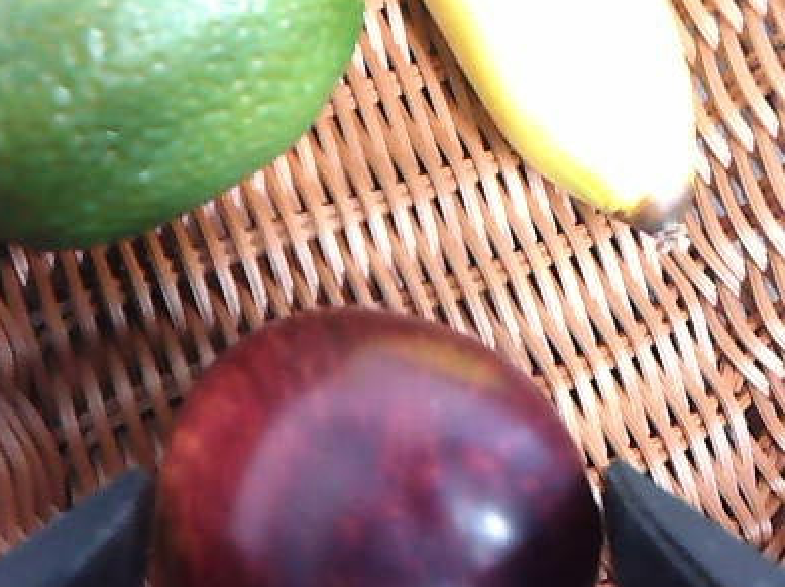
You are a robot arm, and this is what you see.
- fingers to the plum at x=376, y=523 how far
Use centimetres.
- Approximately 1.5 centimetres
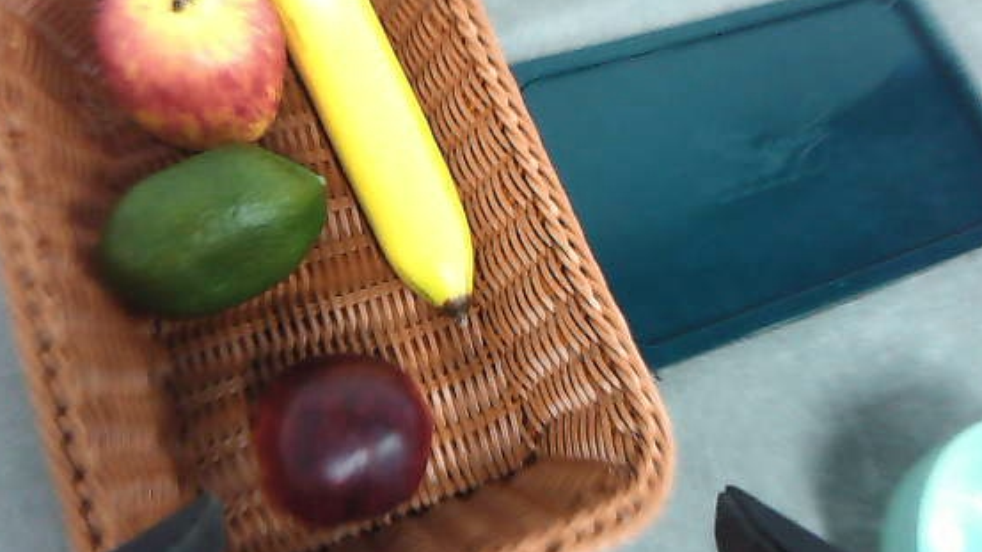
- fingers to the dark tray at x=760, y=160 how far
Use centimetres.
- Approximately 33.7 centimetres
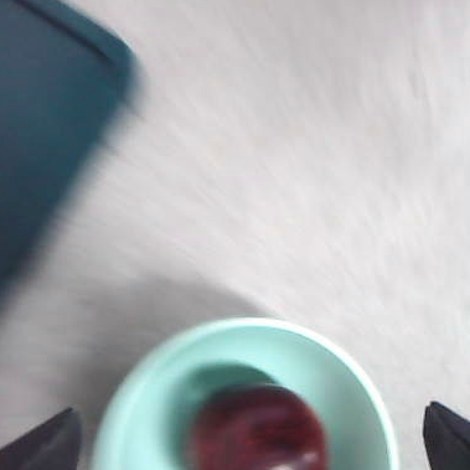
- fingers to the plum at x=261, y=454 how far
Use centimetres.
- Approximately 10.9 centimetres
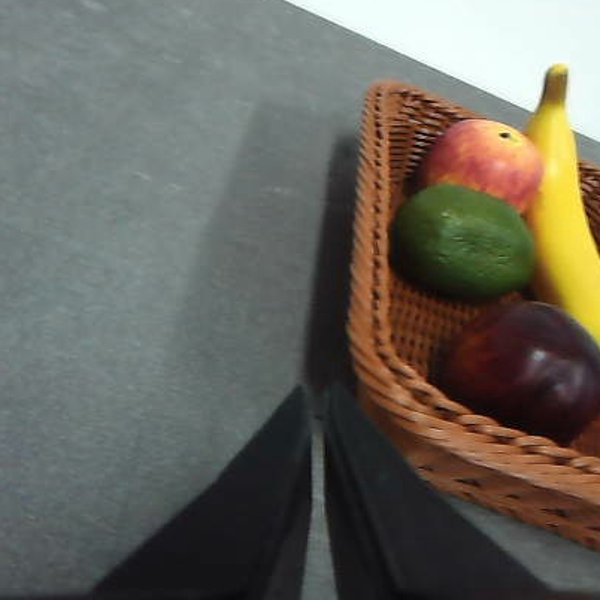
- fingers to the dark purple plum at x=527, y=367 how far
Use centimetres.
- Approximately 16.2 centimetres
